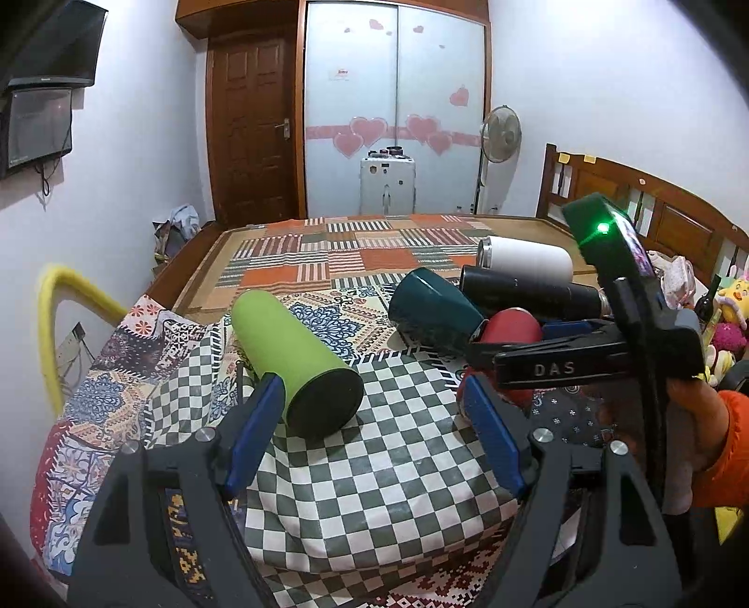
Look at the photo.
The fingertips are 9.8 centimeters off the bed.
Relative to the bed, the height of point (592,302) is 5.3 centimeters.
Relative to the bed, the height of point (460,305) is 5.7 centimeters.
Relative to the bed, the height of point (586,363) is 10.7 centimeters.
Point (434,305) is 5.5 centimeters above the bed.
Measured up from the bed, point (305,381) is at 6.1 centimeters.
